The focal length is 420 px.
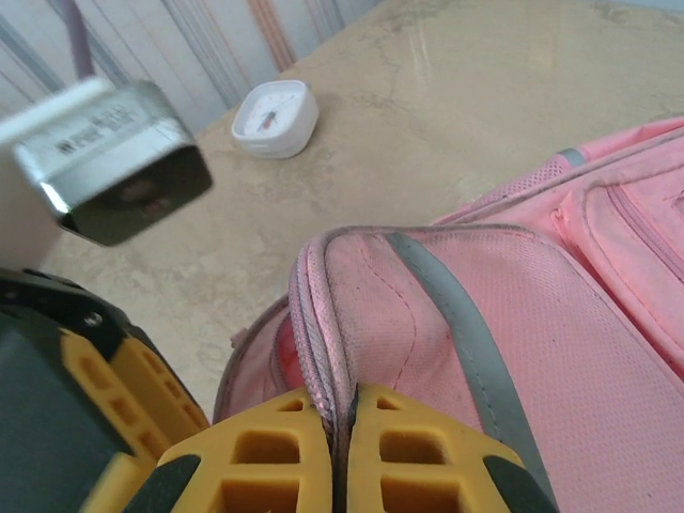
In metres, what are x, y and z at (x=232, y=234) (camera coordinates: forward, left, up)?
(0.451, 0.115, 0.021)

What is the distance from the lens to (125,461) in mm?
84

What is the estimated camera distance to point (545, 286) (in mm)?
208

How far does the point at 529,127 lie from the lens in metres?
0.402

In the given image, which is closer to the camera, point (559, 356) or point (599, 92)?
point (559, 356)

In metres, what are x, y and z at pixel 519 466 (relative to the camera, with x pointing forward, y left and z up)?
(0.060, -0.026, -0.031)

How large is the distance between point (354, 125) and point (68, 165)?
0.415 metres

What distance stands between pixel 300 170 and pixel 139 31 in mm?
302

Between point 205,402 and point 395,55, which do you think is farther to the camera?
point 395,55

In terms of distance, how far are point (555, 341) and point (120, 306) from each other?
41.6 centimetres

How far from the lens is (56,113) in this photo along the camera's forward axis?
0.368 ft

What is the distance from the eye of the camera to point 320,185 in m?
0.451

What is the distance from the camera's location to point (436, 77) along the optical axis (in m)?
0.495

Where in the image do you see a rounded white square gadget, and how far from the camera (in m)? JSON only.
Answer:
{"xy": [276, 118], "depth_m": 0.491}

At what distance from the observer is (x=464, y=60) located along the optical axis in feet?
1.633

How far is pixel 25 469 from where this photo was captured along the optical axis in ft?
0.263

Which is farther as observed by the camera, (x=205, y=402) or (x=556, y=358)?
(x=205, y=402)

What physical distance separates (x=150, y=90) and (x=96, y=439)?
0.093 metres
